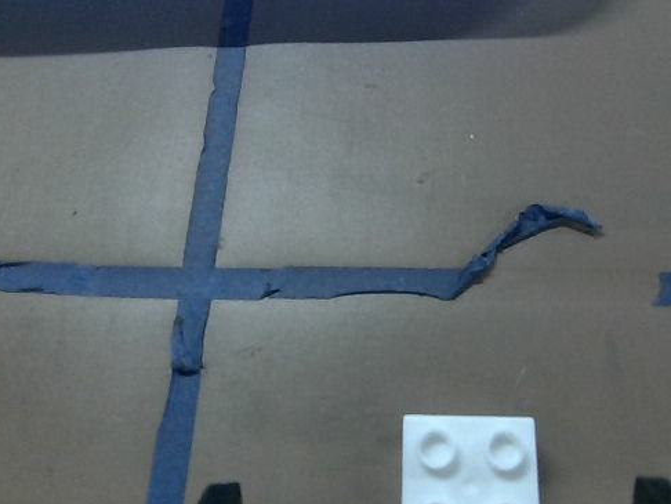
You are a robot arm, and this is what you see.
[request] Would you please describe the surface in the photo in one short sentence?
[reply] It is a plain brownish-grey surface marked with strips of blue tape.
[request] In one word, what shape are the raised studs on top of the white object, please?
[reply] Round
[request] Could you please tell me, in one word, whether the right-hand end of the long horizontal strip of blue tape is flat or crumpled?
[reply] Crumpled
